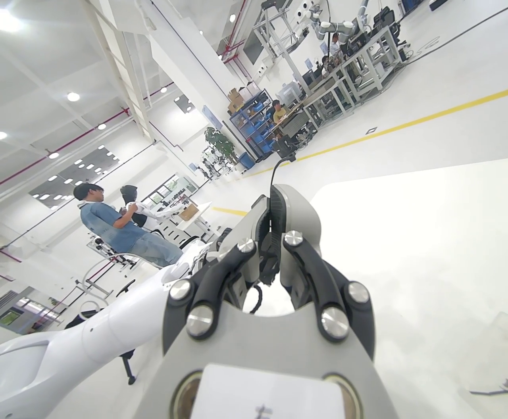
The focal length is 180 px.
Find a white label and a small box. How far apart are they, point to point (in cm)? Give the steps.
White label: pixel (230, 392), depth ≈ 4.5 cm
Small box: pixel (191, 210), depth ≈ 274.6 cm
Gap in the image plane ≈ 121.3 cm
Depth gap = 274.6 - 4.5 = 270.1 cm
Straight-line distance = sqrt(gap in the image plane^2 + depth gap^2) = sqrt(121.3^2 + 270.1^2) = 296.1 cm
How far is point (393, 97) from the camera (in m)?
2.707
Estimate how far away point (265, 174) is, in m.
4.113
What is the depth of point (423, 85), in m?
2.341
